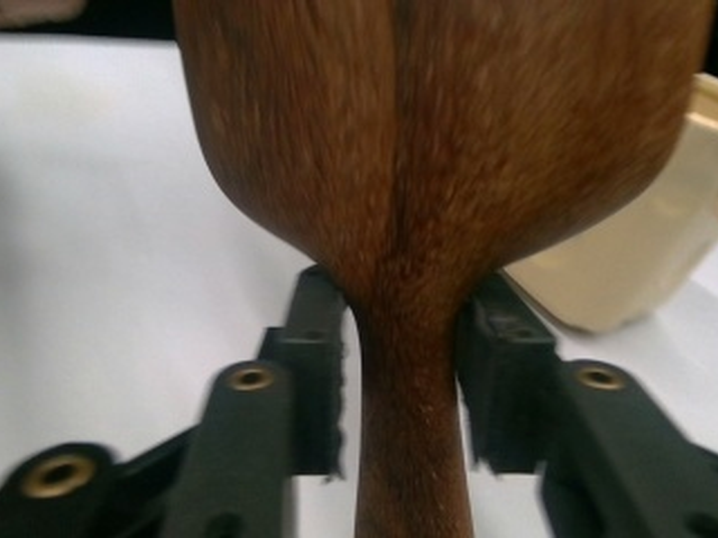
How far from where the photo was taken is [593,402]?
0.064 m

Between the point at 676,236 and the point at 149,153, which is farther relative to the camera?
the point at 149,153

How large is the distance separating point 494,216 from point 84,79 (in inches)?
14.10

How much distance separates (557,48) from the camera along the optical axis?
7.0 cm

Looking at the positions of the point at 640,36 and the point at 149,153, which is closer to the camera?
the point at 640,36

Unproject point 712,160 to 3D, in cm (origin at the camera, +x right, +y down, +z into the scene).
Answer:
(12.6, -3.9, 17.4)

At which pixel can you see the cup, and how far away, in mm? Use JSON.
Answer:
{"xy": [667, 225], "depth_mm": 191}

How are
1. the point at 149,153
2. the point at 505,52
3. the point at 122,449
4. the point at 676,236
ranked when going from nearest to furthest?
the point at 505,52 < the point at 122,449 < the point at 676,236 < the point at 149,153

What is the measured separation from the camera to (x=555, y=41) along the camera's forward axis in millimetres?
70

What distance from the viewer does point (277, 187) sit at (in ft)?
0.272

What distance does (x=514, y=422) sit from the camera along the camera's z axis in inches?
2.98

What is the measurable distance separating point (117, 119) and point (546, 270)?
0.890 feet

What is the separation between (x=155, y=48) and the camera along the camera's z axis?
0.402 m

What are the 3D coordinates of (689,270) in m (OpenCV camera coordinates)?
(0.158, 0.001, 0.234)

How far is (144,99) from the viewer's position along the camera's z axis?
334mm

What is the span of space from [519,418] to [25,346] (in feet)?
0.581

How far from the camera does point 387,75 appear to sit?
2.90 inches

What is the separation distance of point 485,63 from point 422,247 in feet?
0.096
